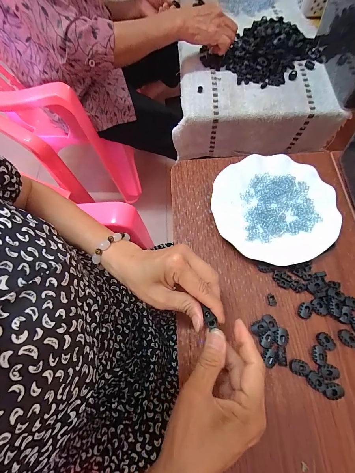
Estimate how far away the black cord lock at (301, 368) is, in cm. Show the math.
Opposite edges: (289, 362), (309, 373)
Actual size ~ 2.9 cm
Apparent size = sqrt((309 - 289)**2 + (373 - 362)**2) = 23 px
Focal length ~ 230 px
Distance from the camera = focal length * actual size / apparent size = 230 * 2.9 / 23 = 29.0 cm
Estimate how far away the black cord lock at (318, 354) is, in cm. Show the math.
Opposite edges: (318, 345), (318, 365)
Actual size ~ 2.6 cm
Apparent size = 365 - 345 = 20 px
Distance from the camera = focal length * actual size / apparent size = 230 * 2.6 / 20 = 29.9 cm
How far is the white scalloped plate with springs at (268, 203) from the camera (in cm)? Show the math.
Opposite edges: (211, 211), (339, 211)
Actual size ~ 20.1 cm
Apparent size = 339 - 211 = 128 px
Distance from the camera = focal length * actual size / apparent size = 230 * 20.1 / 128 = 36.1 cm
